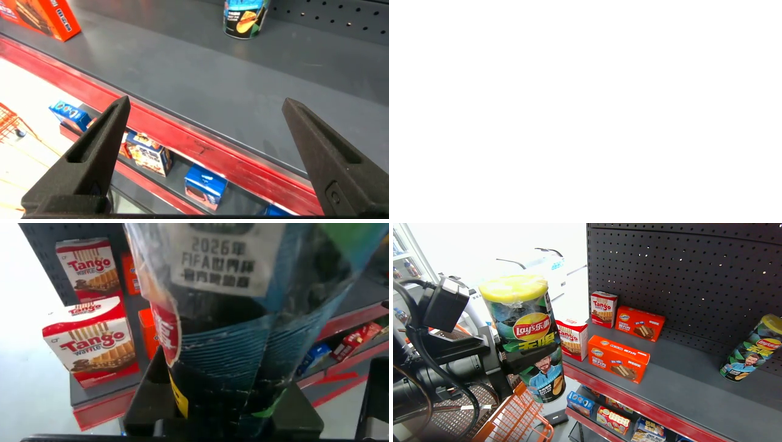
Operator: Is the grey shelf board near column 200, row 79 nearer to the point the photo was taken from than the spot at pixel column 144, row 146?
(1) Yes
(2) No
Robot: 1
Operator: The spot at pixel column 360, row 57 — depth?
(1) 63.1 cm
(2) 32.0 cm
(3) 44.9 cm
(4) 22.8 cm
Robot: 2
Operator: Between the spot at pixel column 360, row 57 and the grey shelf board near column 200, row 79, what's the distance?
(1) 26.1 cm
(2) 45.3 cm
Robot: 1
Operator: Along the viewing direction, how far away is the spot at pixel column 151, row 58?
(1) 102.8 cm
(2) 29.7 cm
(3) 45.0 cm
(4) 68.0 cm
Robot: 2
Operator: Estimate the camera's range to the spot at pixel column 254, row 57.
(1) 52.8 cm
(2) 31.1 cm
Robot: 2
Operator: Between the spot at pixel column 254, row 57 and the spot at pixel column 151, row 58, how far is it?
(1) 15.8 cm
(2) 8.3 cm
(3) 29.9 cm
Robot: 1
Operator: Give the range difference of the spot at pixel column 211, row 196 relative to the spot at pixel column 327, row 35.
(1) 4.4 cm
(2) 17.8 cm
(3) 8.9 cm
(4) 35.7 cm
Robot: 3
